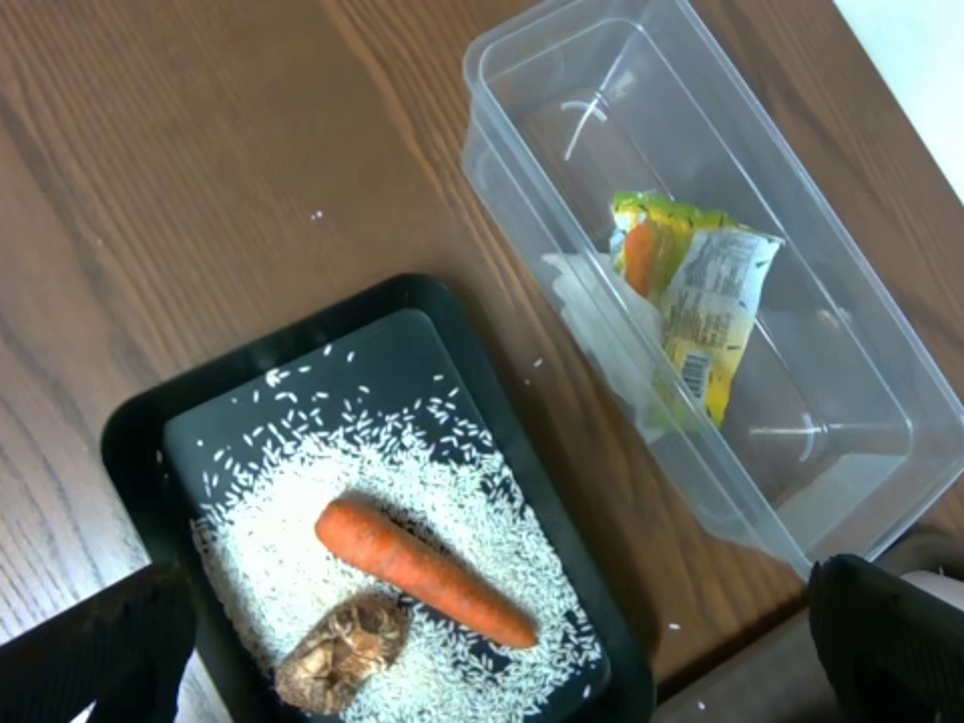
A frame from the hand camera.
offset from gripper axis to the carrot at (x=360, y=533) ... 7 centimetres to the left / 15 centimetres down.
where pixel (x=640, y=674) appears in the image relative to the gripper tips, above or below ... Below.
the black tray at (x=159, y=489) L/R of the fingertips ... Left.
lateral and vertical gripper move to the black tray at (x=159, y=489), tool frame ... 18 centimetres to the left / 14 centimetres down.
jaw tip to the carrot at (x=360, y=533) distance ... 25 centimetres.
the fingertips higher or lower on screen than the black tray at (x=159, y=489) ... Lower.
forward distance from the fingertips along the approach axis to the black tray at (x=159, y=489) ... 20 centimetres.
